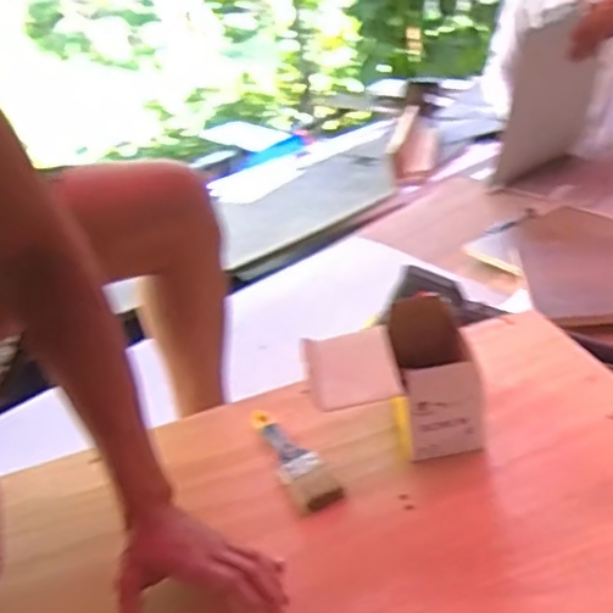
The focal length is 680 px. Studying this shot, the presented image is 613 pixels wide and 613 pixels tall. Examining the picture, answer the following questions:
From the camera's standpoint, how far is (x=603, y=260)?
1.260 m

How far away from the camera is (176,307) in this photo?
91.8 cm

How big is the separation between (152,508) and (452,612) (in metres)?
0.299

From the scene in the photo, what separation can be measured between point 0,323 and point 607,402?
0.678 meters

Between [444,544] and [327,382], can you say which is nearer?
[444,544]

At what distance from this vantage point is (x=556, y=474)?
70.8 centimetres

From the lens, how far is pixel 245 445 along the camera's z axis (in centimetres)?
83.8

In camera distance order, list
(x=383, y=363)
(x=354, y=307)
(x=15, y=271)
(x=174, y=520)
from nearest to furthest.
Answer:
(x=174, y=520), (x=15, y=271), (x=383, y=363), (x=354, y=307)

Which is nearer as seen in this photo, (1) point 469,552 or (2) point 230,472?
(1) point 469,552

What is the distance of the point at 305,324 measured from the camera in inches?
60.09

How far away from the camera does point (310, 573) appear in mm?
656

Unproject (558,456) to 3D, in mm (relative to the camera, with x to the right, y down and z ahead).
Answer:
(287, 171, 729)

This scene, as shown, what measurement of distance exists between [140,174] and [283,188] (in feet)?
6.656

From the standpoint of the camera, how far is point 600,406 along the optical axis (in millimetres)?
781

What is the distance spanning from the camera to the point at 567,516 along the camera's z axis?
0.665m

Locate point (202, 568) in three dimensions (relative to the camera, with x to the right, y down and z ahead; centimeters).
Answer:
(-9.5, 24.5, 62.8)

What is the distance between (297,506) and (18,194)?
414mm

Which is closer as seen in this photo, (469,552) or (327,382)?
(469,552)

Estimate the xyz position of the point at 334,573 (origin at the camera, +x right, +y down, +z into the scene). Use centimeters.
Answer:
(2.8, 26.5, 65.0)

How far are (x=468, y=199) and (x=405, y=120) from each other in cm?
100.7

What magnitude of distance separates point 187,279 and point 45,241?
20.3 cm

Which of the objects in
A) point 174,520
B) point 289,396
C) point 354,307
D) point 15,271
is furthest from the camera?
point 354,307

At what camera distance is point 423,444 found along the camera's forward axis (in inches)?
29.26
